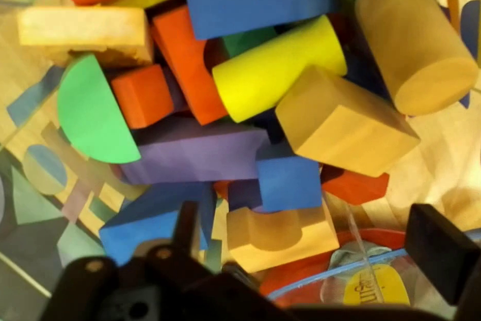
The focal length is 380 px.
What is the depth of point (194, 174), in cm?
29.0
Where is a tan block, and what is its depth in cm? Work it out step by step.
Location: (282, 237)
Edges: (227, 246), (330, 217)
Size in pixels = sqrt((330 - 227)**2 + (246 - 217)**2) = 107 px
True size ~ 7.7 cm
Distance = focal length * true size / size in pixels = 380 * 7.7 / 107 = 27.3 cm
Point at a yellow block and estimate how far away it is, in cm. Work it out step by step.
Location: (256, 77)
Edges: (220, 96), (338, 42)
Size in pixels = sqrt((338 - 220)**2 + (96 - 42)**2) = 130 px
True size ~ 7.3 cm
Distance = focal length * true size / size in pixels = 380 * 7.3 / 130 = 21.3 cm
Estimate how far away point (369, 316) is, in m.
0.092
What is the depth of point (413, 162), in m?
0.409
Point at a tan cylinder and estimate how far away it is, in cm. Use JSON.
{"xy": [428, 66], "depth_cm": 16.9}
